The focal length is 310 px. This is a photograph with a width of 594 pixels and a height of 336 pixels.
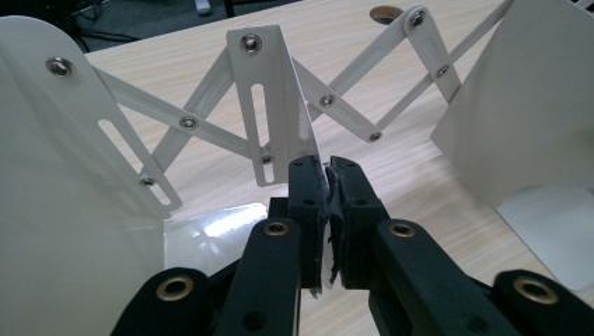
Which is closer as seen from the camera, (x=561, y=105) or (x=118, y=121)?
(x=118, y=121)

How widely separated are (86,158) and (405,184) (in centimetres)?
23.2

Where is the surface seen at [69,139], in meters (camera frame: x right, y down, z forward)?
(-0.106, -0.013, 0.141)

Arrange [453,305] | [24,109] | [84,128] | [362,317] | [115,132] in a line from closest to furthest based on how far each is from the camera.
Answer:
[453,305] → [24,109] → [84,128] → [362,317] → [115,132]

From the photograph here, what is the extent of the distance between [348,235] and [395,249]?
16 millimetres

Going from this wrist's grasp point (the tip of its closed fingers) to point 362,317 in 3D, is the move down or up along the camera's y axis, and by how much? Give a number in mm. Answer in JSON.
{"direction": "down", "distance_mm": 95}

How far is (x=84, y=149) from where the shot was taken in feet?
0.508

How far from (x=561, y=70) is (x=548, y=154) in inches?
2.00

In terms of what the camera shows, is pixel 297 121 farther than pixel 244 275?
Yes

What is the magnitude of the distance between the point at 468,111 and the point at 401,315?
211 mm

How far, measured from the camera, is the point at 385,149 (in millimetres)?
287

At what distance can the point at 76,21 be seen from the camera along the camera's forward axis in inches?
59.73

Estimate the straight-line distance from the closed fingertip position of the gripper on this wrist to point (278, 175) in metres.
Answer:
0.086

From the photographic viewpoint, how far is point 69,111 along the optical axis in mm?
130

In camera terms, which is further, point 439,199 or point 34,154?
point 439,199

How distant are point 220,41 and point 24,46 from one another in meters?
0.305

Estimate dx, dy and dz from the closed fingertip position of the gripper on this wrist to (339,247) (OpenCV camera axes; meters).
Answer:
(0.002, 0.014, -0.032)

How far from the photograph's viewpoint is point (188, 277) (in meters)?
0.059

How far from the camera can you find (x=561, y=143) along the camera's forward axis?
17.7 centimetres

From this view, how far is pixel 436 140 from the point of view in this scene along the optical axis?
28.1cm

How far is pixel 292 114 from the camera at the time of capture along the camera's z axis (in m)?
0.147

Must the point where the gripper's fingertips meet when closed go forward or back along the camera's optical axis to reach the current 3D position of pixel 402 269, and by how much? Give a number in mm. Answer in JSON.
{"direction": "back", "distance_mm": 55}

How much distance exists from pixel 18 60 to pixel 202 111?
0.070 metres

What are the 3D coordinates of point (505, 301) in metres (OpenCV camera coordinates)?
(0.038, 0.025, 0.056)

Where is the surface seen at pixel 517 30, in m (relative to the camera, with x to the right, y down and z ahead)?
(0.131, -0.082, 0.178)

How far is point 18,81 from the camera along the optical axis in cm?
11.2

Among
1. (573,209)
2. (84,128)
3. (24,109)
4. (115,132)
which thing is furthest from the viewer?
(115,132)
